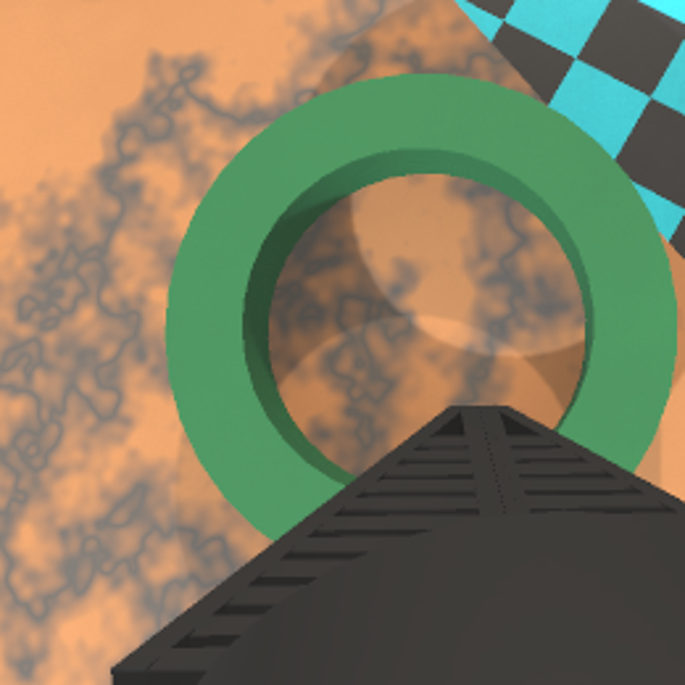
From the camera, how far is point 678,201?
0.234 meters

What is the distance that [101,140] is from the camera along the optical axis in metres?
0.257

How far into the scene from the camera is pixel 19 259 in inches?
10.18

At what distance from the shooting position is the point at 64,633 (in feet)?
0.817

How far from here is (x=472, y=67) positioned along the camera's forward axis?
243mm
